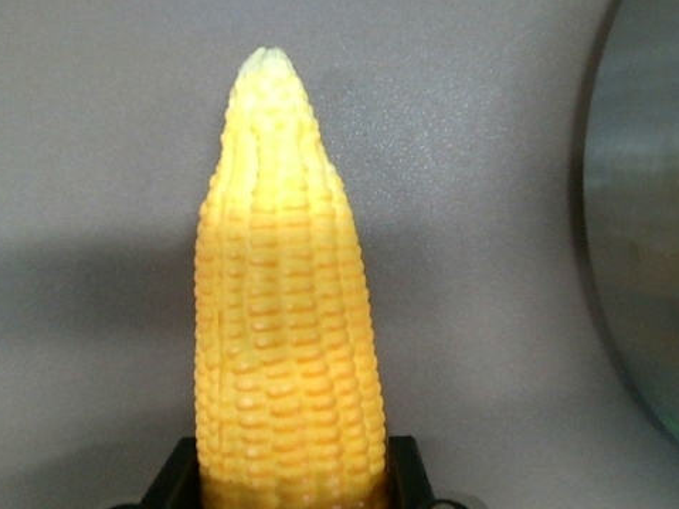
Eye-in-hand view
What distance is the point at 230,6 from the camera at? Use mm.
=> Depth: 148 millimeters.
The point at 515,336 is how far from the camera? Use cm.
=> Estimated at 16 centimeters.
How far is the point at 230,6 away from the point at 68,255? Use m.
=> ~0.08 meters
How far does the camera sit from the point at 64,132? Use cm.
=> Its depth is about 15 centimeters.
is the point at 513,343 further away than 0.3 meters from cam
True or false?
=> False.
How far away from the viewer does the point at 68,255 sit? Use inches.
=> Roughly 6 inches from the viewpoint.
